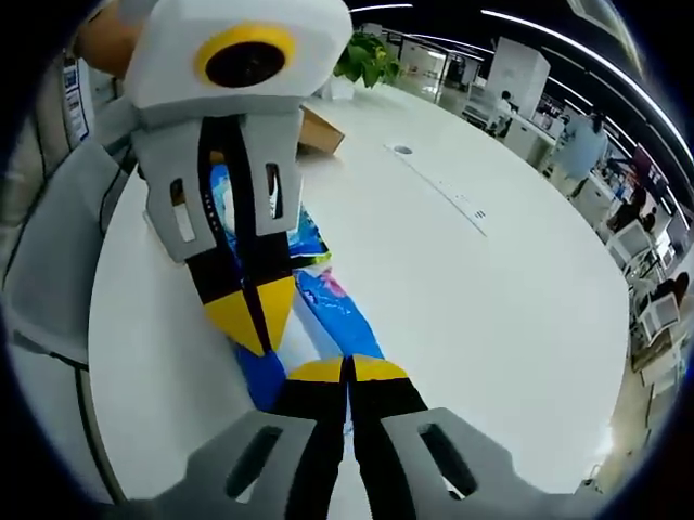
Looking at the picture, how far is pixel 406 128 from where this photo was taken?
20.99 inches

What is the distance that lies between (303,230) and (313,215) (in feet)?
0.240

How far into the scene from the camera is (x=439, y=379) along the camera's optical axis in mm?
171

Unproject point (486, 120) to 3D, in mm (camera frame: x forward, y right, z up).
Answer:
(2174, 1790, 1755)

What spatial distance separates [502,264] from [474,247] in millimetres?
50

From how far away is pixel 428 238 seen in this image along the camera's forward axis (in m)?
0.276

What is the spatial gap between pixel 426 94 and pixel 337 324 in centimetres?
574.1

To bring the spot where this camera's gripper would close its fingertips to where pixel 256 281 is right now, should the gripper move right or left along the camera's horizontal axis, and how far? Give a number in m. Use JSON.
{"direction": "left", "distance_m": 0.054}

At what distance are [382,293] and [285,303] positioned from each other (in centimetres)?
13.0

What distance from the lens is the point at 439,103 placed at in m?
3.816

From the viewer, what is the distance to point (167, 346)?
15.6cm

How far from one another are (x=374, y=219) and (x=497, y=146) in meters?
0.683

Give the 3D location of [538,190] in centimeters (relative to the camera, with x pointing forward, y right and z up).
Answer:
(46.0, 53.9, 18.7)

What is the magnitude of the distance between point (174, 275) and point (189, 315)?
5.9cm

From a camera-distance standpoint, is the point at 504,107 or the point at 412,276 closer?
the point at 412,276

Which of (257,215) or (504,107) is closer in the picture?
(257,215)

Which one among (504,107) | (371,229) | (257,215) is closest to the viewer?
(257,215)

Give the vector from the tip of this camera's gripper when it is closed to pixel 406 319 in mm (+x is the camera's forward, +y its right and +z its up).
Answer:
(79, 44, -5)

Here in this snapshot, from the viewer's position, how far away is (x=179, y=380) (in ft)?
0.459

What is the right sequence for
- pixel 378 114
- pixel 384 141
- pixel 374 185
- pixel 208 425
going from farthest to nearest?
1. pixel 378 114
2. pixel 384 141
3. pixel 374 185
4. pixel 208 425

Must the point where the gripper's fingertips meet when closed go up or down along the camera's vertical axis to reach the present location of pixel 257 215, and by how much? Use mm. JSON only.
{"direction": "up", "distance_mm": 73}

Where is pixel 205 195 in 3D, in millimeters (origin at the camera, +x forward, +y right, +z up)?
(80, -60, 25)

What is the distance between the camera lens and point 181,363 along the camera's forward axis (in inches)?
5.92

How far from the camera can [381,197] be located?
31.6 centimetres

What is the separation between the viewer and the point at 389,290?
225 mm

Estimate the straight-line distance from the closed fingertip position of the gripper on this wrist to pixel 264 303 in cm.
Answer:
6.6
